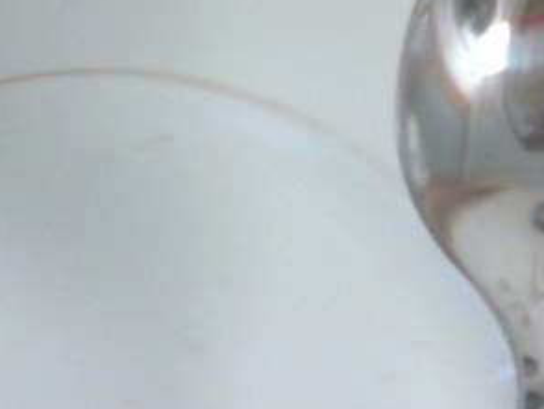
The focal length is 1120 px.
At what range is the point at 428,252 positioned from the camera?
0.23 meters

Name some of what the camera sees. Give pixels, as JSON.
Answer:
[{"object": "spoon", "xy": [535, 111]}]

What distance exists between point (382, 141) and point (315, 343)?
4.4 cm

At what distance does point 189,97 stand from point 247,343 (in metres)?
0.05

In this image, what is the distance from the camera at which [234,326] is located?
0.753ft

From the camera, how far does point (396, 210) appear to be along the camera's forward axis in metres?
0.23

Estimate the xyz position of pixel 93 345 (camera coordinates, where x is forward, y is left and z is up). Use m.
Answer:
(0.230, 0.036, -0.029)

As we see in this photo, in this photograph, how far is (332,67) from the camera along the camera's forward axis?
8.95 inches

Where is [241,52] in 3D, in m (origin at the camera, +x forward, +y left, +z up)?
(0.228, 0.006, 0.031)

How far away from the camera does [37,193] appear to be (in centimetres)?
23.2

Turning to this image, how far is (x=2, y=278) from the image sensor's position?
0.23 meters

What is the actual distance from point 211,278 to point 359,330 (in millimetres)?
32

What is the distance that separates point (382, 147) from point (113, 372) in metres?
0.07

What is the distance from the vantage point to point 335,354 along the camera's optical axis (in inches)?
9.02

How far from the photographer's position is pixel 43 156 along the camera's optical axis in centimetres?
23.2
